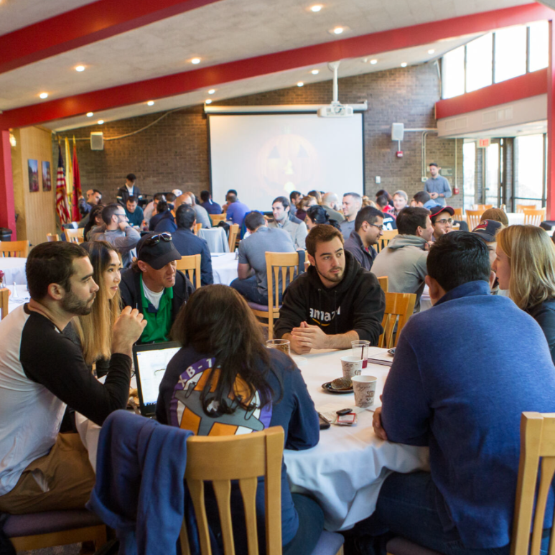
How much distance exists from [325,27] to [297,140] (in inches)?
260

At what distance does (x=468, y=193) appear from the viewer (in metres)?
17.4

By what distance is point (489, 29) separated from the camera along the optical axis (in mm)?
10696

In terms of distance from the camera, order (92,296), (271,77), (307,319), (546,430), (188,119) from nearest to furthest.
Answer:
(546,430)
(92,296)
(307,319)
(271,77)
(188,119)

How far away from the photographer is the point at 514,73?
46.9 feet

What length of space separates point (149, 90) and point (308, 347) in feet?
34.7

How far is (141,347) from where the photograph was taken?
6.98ft

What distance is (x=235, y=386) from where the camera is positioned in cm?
164

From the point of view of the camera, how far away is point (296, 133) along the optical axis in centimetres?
1671

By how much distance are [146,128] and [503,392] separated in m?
16.5

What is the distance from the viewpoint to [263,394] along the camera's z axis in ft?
5.44

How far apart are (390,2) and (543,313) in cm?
795

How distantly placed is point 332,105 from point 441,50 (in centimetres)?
446

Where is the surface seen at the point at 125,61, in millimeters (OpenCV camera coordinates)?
(-2405, -3411, 10508)

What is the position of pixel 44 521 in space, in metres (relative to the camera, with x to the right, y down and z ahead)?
(-0.72, 0.76, 2.02)

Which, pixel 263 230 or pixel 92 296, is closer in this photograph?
pixel 92 296

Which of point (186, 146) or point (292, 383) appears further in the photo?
point (186, 146)

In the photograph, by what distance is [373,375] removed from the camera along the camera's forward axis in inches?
89.4

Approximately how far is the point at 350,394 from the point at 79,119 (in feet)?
49.3

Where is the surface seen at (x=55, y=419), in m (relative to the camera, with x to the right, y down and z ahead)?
(-0.73, 0.47, 2.16)

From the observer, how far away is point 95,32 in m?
7.20

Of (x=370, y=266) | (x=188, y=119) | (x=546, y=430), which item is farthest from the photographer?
(x=188, y=119)

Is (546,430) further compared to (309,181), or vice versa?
(309,181)
